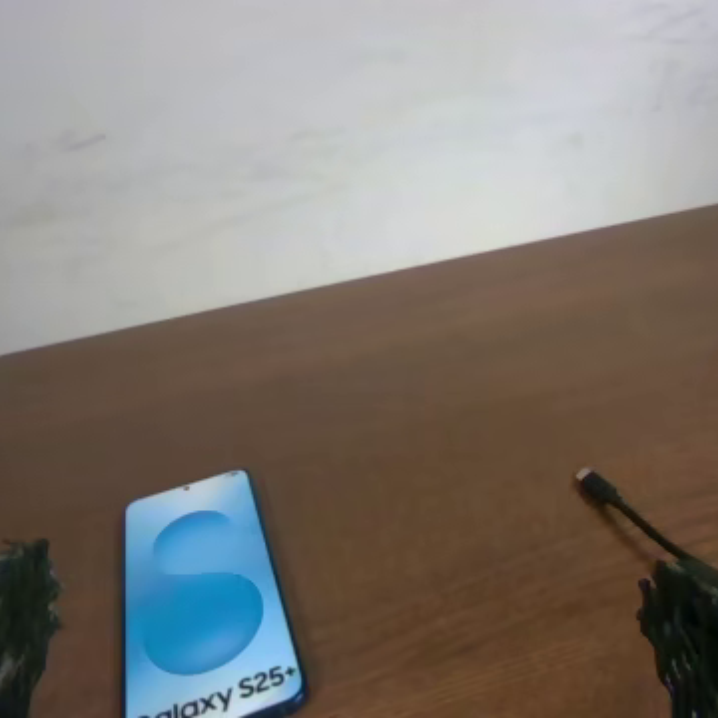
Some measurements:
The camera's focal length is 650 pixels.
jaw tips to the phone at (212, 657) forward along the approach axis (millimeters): 126
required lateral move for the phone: left
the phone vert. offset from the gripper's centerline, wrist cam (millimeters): down: 170
